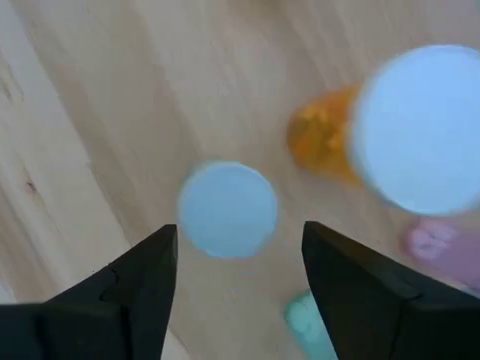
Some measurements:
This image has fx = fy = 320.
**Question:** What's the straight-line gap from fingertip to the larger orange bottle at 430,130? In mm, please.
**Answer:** The larger orange bottle at 430,130 is 62 millimetres away.

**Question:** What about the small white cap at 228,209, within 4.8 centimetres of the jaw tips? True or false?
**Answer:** True

